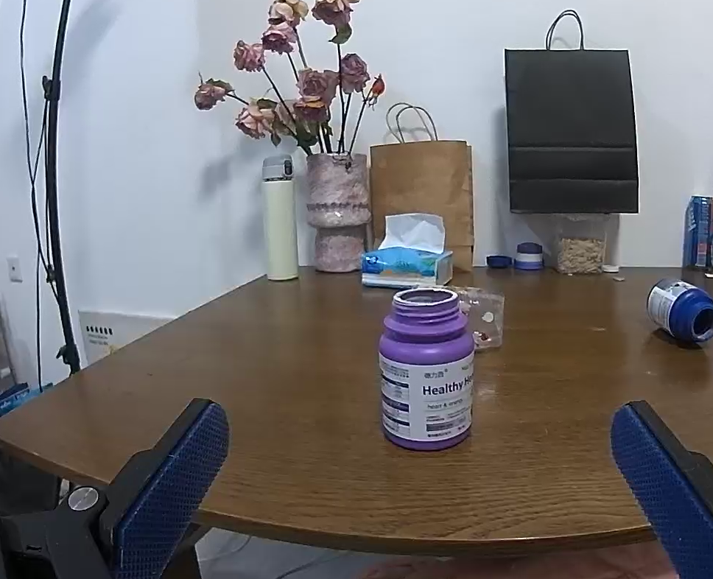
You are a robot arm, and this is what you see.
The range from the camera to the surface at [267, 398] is 0.38 m.
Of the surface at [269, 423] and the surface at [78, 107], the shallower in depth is the surface at [269, 423].
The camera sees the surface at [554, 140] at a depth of 0.75 m.
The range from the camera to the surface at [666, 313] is 0.42 m.
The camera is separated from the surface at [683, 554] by 0.06 m.
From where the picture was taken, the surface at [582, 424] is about 0.29 m away.
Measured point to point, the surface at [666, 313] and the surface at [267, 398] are 0.42 m apart.
